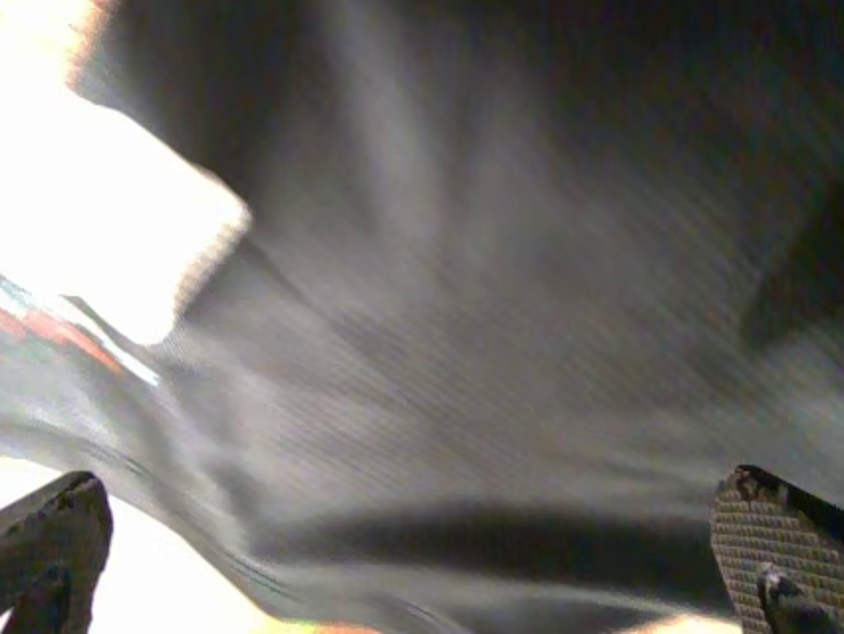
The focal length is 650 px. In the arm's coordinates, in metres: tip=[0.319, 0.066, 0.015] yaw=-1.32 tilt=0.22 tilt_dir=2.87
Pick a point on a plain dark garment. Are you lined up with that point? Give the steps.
Plain dark garment: pixel (626, 154)
Spot straight below the gripper: (425, 373)
Error right in the image ≈ 0.026 m
Error up in the image ≈ 0.046 m
Image right, in the arm's axes = (cos(yaw), sin(yaw)) = (cos(-1.32), sin(-1.32)) = (0.248, -0.969)
Image up, in the arm's axes = (-sin(yaw), cos(yaw)) = (0.969, 0.248)
Move = error right × image right + error up × image up = 0.026 × (0.248, -0.969) + 0.046 × (0.969, 0.248) = (0.051, -0.014) m
Target = tip + move = (0.319, 0.066) + (0.051, -0.014) = (0.370, 0.052) m
Length of the move = √(0.051² + (-0.014)²) = 0.053 m
Lined up (within 0.02 m)? 0.053 ≥ 0.02, so no
